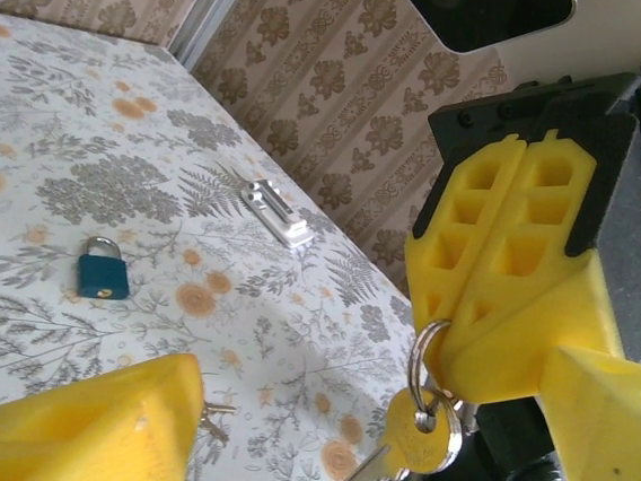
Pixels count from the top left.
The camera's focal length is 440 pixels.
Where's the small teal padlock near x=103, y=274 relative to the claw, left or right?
Left
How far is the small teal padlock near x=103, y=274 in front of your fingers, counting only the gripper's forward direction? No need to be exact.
23cm
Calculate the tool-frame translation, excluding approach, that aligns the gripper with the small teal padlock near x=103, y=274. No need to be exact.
22cm left, then 13cm down
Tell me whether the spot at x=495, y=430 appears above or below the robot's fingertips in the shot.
Below
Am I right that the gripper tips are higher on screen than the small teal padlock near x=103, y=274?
No
